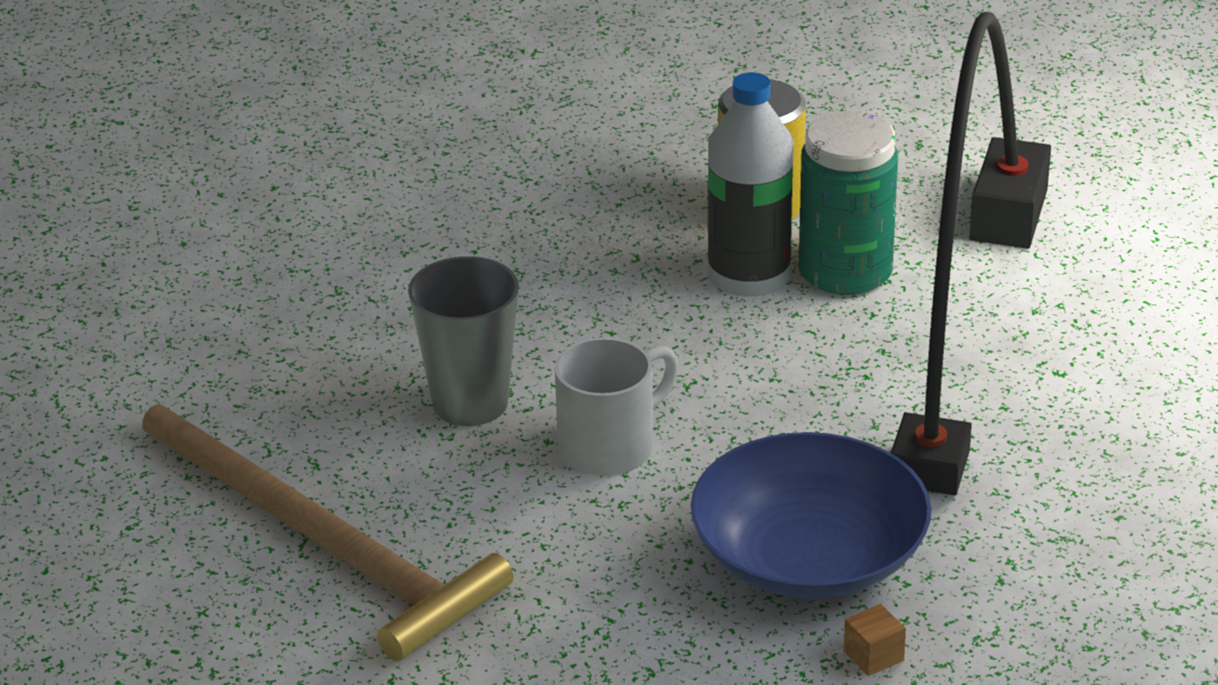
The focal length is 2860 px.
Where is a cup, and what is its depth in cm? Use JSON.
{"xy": [466, 335], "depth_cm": 216.7}
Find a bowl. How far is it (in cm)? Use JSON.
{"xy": [810, 514], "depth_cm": 213.1}
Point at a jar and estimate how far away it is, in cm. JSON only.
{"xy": [847, 202], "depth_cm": 230.4}
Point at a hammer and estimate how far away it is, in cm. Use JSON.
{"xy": [342, 539], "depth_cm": 208.9}
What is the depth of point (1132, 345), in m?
2.301
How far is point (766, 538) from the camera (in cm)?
211.0
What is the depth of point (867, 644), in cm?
197.9
